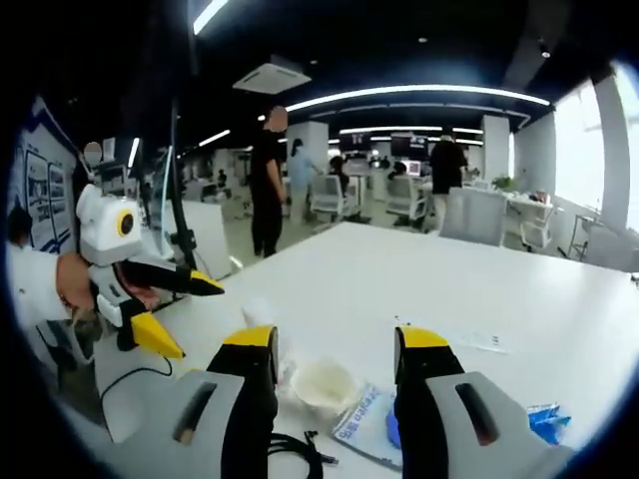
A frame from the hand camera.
In the depth comparison of the surface at (322, 368) and the surface at (488, 207), the closer one is the surface at (322, 368).
The surface at (243, 148) is at a depth of 472.6 centimeters.
Checking the cup near (321, 383) against the surface at (263, 280), the farther from the camera turns out to be the surface at (263, 280).
distance from the cup near (321, 383) to the surface at (488, 207) is roughly 148.0 centimeters
